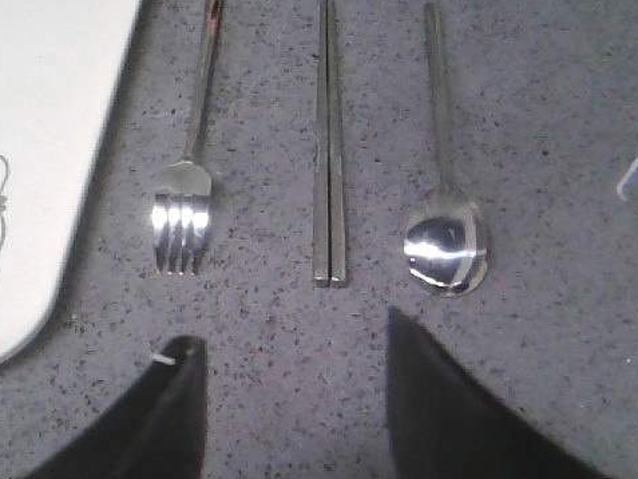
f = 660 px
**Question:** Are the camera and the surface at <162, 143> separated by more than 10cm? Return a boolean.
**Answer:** true

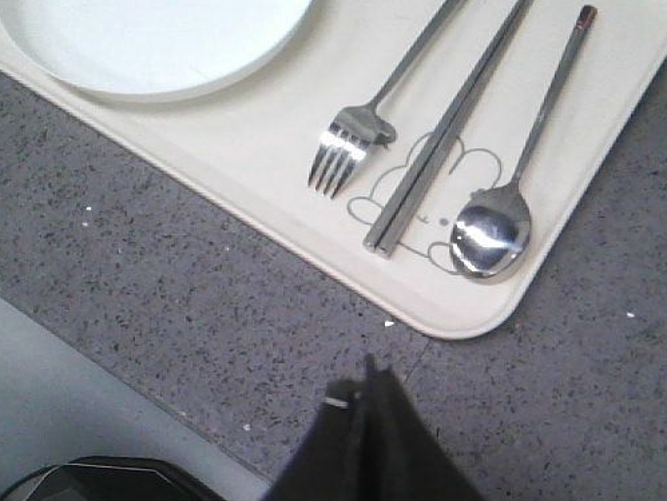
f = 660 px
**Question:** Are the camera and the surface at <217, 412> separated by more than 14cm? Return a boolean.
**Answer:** true

